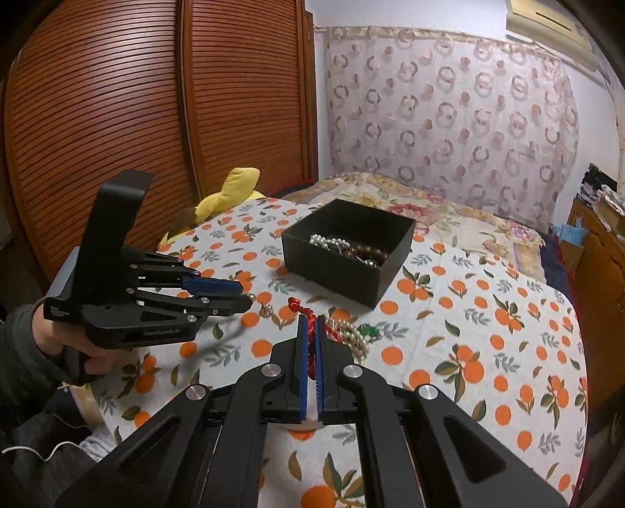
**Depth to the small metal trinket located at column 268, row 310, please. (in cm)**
~25.8 centimetres

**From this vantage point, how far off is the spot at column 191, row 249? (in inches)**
~14.7 inches

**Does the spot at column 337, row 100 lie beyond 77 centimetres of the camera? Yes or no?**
Yes

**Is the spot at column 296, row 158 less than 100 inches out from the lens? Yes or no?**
Yes

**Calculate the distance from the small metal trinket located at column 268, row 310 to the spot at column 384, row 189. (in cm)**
~125.0 centimetres

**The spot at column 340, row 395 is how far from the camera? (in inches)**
~2.8 inches

